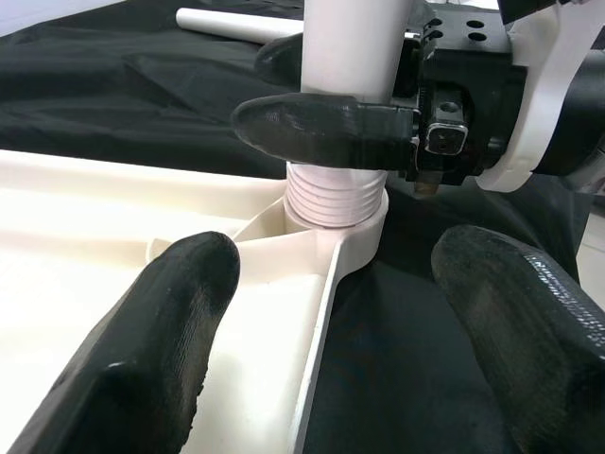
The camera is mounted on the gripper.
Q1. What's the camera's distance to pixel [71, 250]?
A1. 20.5cm.

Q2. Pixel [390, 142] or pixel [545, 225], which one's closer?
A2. Pixel [390, 142].

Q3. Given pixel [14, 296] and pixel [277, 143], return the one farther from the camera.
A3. Pixel [14, 296].

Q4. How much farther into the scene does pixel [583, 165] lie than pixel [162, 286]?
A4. 6.6cm.

